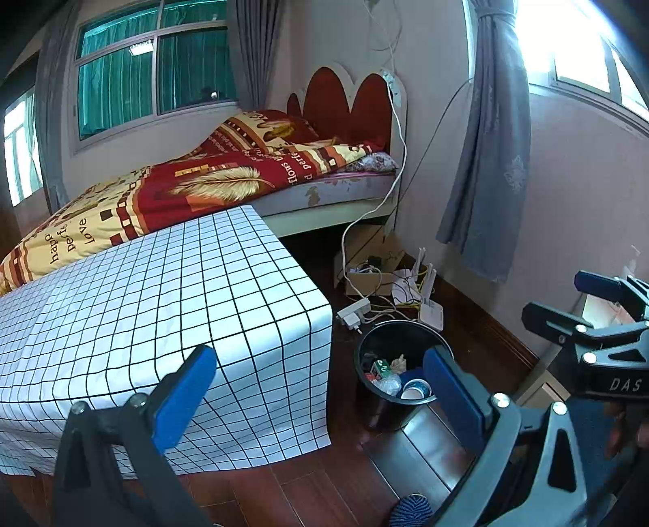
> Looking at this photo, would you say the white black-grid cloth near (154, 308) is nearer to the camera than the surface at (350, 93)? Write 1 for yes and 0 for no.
1
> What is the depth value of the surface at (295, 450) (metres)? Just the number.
0.529
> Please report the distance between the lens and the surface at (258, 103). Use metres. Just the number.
1.749
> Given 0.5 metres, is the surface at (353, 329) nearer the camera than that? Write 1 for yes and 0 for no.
0
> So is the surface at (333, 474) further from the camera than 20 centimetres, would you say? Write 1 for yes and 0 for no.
1
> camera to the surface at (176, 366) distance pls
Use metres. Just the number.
0.276
